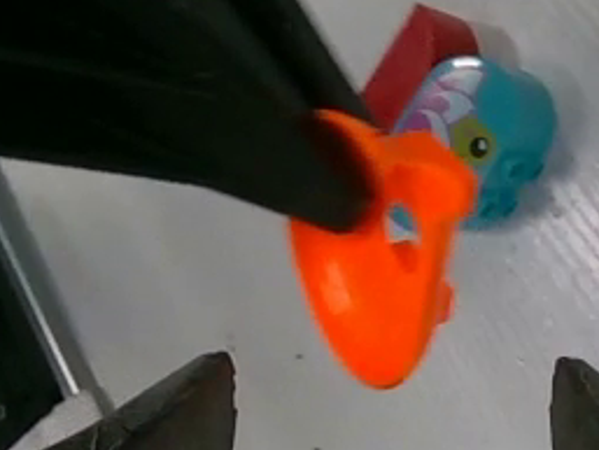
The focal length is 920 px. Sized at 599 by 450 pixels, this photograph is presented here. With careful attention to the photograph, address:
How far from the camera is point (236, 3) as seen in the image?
141mm

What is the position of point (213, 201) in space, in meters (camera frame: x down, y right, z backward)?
(-0.010, -0.037, -0.410)

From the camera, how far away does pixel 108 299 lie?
45.4 centimetres

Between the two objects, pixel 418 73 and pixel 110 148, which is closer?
pixel 110 148

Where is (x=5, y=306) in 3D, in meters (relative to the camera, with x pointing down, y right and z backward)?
(0.042, -0.147, -0.484)

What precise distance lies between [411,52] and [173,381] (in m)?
0.200

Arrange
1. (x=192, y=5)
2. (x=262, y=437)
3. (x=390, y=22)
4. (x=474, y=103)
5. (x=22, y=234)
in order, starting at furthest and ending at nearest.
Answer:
(x=22, y=234) → (x=262, y=437) → (x=390, y=22) → (x=474, y=103) → (x=192, y=5)

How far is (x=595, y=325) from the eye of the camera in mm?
298

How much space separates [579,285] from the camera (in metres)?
0.302

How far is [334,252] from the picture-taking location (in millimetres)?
161

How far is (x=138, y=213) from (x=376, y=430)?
15.9 cm

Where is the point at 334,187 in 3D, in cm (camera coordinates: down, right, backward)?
(-0.6, 0.6, -15.2)

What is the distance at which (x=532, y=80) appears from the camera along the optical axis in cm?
30.3

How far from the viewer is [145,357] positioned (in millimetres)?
438

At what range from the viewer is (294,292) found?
381 mm

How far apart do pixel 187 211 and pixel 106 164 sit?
25.9 centimetres

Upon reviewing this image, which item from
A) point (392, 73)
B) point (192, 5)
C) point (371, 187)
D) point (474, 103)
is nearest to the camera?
point (192, 5)

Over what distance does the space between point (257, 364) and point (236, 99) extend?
262 mm

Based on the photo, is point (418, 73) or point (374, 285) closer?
point (374, 285)

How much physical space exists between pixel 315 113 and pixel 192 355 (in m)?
0.285

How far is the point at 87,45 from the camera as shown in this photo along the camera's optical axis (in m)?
0.144

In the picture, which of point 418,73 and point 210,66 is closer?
point 210,66
